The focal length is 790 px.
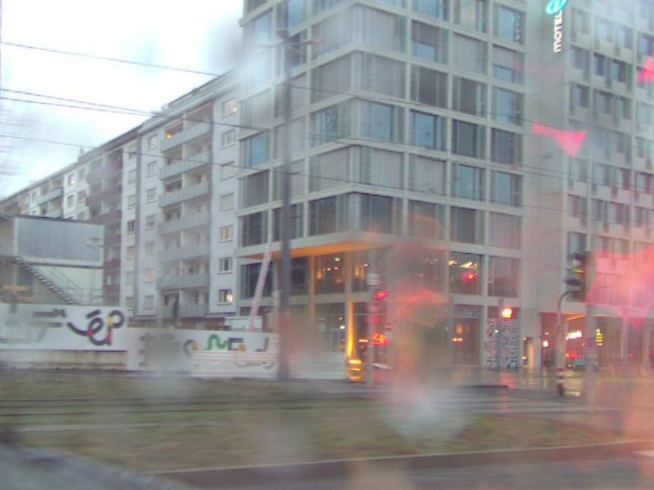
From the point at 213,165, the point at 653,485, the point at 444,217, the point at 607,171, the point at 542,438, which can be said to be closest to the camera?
the point at 653,485

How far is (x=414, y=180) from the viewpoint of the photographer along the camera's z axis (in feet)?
194

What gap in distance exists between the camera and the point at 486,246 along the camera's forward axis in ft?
208

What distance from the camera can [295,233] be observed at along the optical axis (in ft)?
193

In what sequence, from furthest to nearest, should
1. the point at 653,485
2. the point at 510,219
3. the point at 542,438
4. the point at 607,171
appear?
the point at 607,171
the point at 510,219
the point at 542,438
the point at 653,485

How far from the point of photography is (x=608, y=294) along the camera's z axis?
2780 inches

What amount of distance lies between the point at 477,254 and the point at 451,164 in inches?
270

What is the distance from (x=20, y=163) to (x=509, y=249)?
58126 mm

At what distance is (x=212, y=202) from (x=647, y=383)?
65.2 m

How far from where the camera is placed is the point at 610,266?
232ft

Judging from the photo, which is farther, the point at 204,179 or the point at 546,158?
the point at 204,179

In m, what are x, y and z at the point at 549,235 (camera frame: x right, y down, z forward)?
(16.86, -0.52, 65.97)

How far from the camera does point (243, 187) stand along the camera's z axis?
64.5 metres

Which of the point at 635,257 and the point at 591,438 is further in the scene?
the point at 635,257

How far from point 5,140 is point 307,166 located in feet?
162

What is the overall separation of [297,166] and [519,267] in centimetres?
1954

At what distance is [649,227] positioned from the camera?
74010mm

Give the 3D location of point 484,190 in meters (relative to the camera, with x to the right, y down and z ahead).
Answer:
(11.44, -3.79, 63.36)

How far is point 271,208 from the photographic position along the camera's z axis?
61.8 metres

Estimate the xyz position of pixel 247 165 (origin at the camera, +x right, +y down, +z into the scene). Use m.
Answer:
(-6.53, -6.15, 64.35)

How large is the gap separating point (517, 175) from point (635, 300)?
1553 centimetres

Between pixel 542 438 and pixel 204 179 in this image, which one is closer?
pixel 542 438

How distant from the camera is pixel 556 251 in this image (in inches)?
2575
